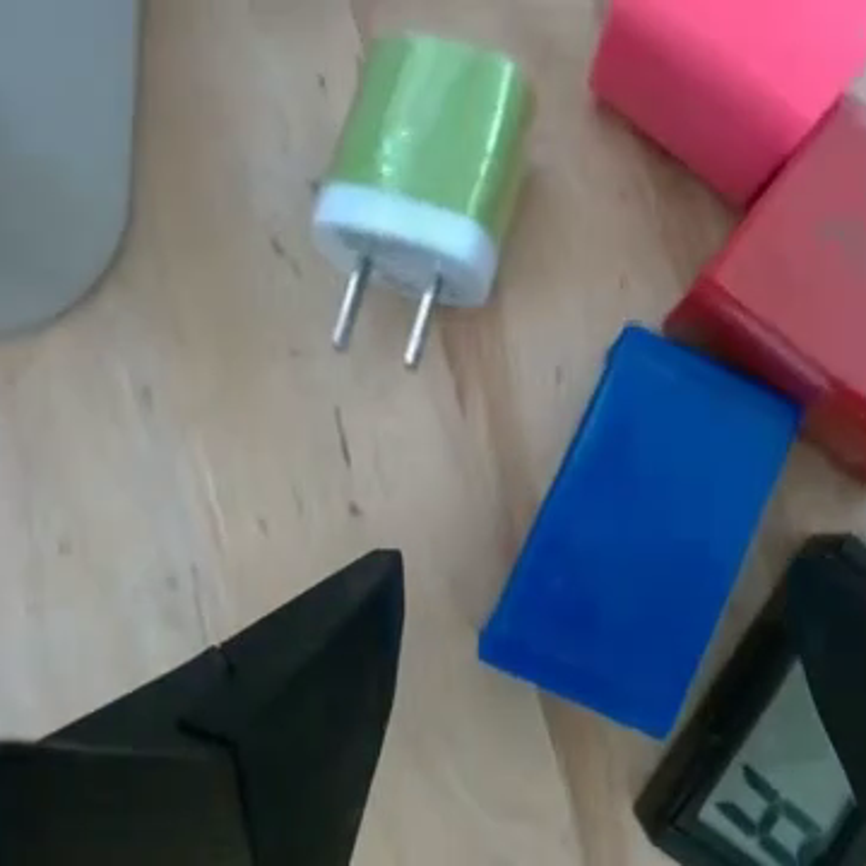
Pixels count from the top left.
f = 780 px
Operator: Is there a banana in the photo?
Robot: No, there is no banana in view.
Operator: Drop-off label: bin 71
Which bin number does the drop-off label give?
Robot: Bin 71
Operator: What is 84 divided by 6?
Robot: 84 divided by 6 is 14.
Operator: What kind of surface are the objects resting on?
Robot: They are resting on a light wooden surface.
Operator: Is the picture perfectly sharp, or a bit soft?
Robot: The picture is a bit soft and slightly blurry.
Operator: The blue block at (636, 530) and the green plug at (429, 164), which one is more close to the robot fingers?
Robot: The blue block.
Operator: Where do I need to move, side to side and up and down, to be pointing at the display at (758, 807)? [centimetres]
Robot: 3 centimeters right, 5 centimeters down.
